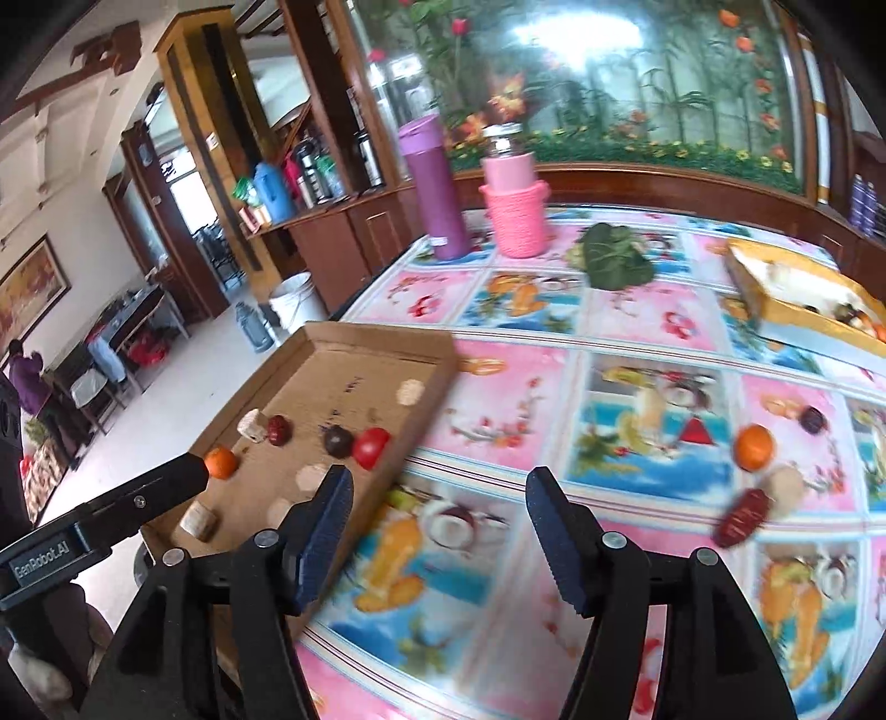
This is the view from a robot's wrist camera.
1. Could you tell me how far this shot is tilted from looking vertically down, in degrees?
52 degrees
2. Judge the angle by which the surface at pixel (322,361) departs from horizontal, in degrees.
0 degrees
